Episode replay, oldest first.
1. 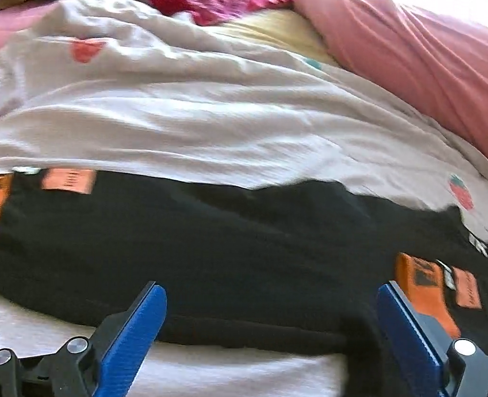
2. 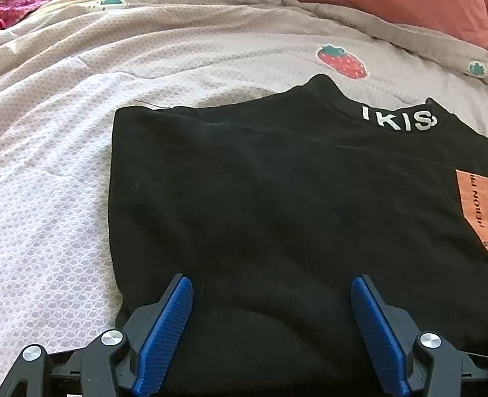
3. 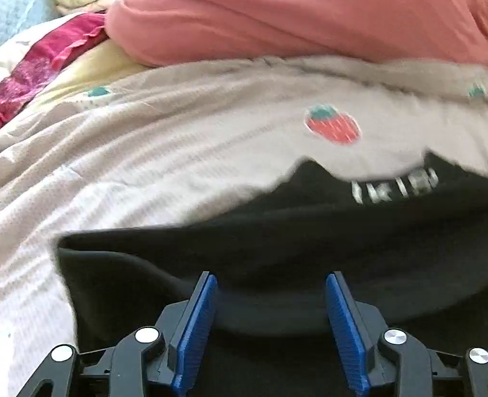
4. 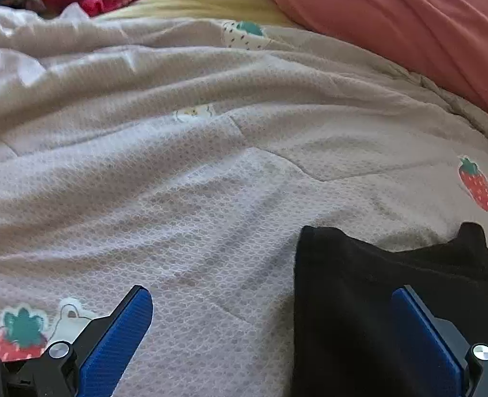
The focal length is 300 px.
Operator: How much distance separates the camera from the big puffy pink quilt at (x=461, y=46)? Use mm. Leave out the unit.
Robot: 262
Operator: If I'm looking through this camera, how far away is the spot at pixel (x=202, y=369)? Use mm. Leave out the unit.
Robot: 128
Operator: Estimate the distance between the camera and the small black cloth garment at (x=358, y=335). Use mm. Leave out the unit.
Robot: 125
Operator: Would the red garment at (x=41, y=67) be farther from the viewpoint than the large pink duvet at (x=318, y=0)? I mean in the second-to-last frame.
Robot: Yep.
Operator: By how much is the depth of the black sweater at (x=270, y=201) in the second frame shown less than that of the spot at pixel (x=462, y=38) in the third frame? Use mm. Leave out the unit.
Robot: 179
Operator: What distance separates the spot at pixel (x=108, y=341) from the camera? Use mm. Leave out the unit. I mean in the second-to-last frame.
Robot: 135
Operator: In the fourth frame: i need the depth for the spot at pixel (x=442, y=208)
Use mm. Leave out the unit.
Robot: 223
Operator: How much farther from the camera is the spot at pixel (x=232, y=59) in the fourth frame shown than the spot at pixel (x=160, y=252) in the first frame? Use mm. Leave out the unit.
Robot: 52
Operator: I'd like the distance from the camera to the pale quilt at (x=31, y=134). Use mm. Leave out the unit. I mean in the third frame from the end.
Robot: 179
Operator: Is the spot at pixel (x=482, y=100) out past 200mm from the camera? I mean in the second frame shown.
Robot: Yep.
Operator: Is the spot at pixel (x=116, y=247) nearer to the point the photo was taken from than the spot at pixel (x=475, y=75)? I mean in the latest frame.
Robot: Yep.
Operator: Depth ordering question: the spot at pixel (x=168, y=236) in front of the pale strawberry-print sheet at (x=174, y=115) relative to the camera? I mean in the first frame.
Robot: Yep.
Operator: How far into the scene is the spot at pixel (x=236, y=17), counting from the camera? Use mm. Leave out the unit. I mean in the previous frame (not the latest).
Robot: 354
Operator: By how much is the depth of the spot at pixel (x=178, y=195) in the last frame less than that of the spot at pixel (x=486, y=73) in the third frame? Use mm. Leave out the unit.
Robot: 130
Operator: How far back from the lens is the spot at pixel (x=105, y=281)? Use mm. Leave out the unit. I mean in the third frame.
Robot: 143
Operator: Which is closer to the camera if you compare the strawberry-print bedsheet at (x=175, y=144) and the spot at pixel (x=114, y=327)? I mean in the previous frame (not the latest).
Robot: spot at pixel (x=114, y=327)
